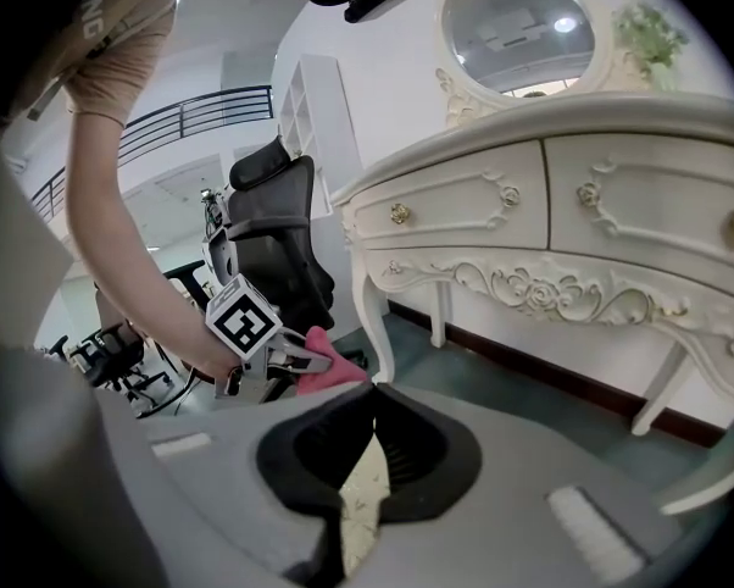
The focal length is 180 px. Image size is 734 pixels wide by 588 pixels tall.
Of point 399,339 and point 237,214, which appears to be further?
point 399,339

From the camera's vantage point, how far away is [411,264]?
0.324m

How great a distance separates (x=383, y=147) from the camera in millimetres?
801

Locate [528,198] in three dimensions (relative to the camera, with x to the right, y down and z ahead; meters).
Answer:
(0.174, -0.105, 0.144)

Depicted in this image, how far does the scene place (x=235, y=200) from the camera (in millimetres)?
777

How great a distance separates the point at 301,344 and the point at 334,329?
35.97 inches

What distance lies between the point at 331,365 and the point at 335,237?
900 mm

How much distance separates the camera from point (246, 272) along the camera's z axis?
80.4 centimetres

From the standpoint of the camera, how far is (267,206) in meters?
0.745

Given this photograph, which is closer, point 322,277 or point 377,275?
point 377,275

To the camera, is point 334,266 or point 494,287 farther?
point 334,266

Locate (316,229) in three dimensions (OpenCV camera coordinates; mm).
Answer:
(-290, -363, 1002)

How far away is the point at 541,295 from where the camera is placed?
0.162 meters

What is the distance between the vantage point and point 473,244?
22.3cm

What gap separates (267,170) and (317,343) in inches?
33.68

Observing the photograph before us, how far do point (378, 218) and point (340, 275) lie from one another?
821 millimetres

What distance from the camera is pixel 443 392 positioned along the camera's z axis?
67.1 cm

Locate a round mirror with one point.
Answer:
[517, 29]
